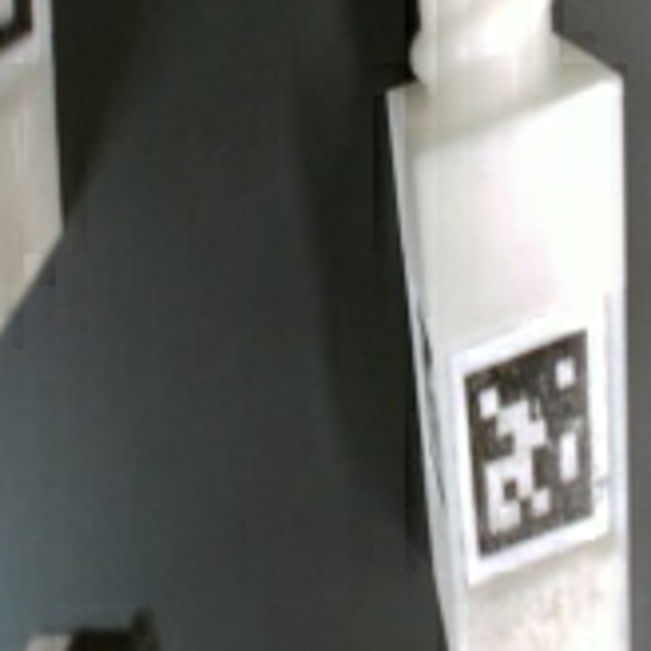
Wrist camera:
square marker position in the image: (533, 434)
